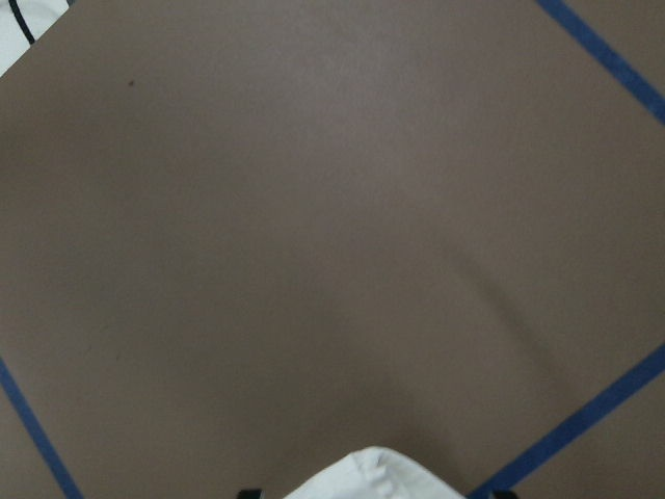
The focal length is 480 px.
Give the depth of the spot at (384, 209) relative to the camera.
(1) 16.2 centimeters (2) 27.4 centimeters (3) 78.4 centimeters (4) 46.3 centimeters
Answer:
(2)
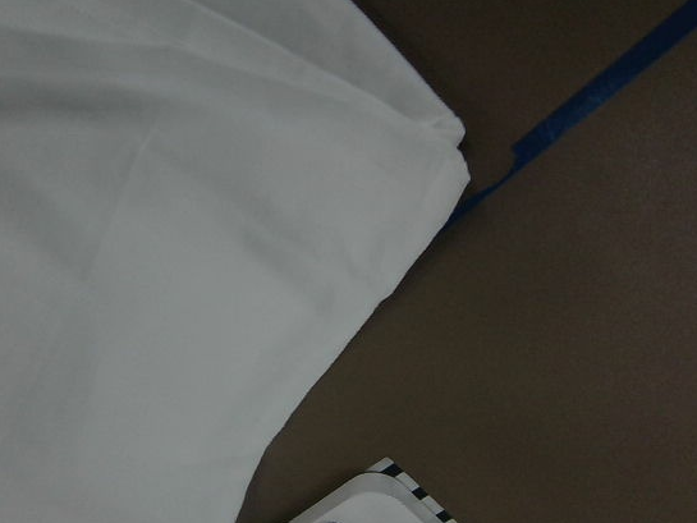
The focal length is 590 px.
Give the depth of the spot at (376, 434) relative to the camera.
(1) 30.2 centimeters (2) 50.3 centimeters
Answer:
(1)
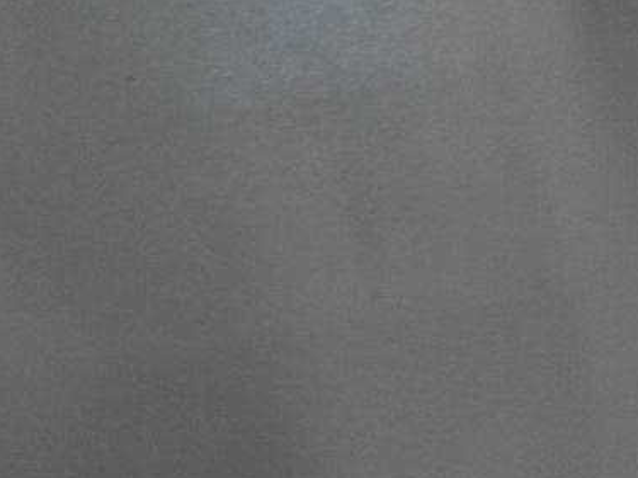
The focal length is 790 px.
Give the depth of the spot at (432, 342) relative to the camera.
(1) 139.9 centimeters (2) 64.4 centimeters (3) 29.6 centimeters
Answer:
(3)
